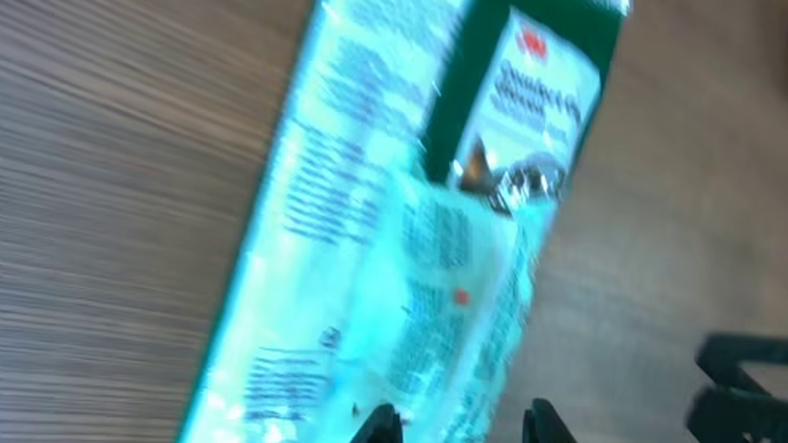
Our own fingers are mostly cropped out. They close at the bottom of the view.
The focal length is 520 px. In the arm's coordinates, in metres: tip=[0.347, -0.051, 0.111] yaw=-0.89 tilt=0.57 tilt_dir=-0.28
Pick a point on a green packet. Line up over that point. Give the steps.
Green packet: at (443, 96)
Going straight down, the gripper lands at: (322, 297)
Gap right in the image ≈ 0.051 m
Gap up in the image ≈ 0.077 m
Image right, in the arm's axes = (cos(yaw), sin(yaw)) = (cos(-0.89), sin(-0.89)) = (0.629, -0.777)
Image up, in the arm's axes = (-sin(yaw), cos(yaw)) = (0.777, 0.629)
Move = gap right * image right + gap up * image up = 0.051 * (0.629, -0.777) + 0.077 * (0.777, 0.629) = (0.092, 0.009) m
Target = tip + move = (0.347, -0.051) + (0.092, 0.009) = (0.439, -0.042) m
Distance to move = sqrt(0.092^2 + 0.009^2) = 0.092 m
Lined up already (within 0.02 m)? 0.092 >= 0.02, so no
